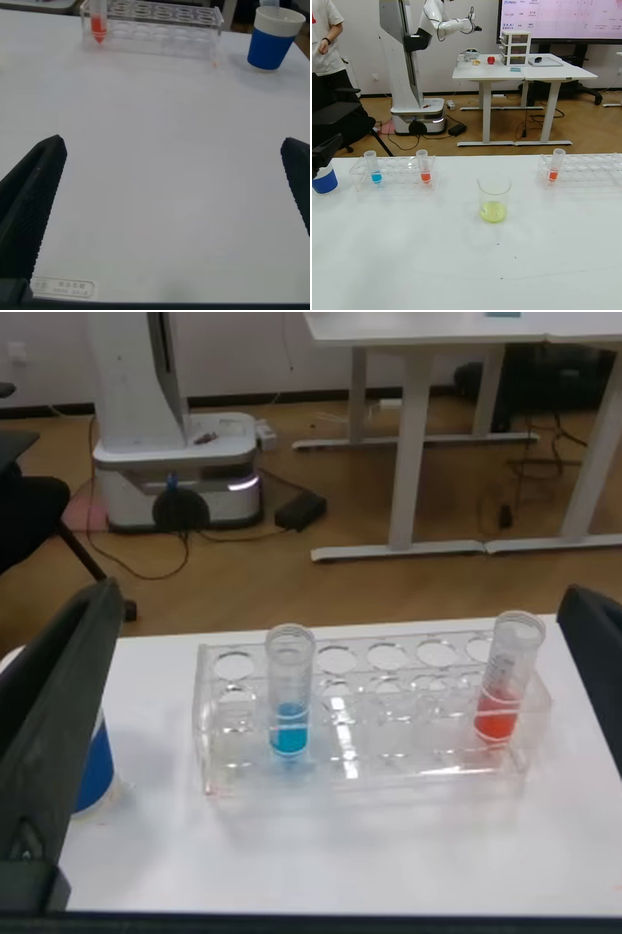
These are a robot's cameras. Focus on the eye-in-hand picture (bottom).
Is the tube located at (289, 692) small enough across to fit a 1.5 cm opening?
No.
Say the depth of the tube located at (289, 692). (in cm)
35.3 cm.
